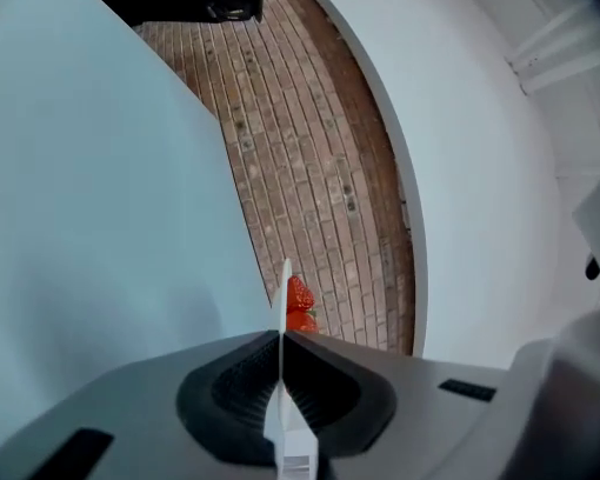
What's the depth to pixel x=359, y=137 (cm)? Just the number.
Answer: 68.2
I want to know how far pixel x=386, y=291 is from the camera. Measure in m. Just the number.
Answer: 0.775
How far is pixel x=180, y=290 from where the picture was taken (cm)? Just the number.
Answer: 24.1
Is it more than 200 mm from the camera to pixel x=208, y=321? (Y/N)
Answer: Y.
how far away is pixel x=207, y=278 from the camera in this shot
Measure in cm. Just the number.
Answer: 33.1
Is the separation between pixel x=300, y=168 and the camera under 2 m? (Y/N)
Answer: Y.
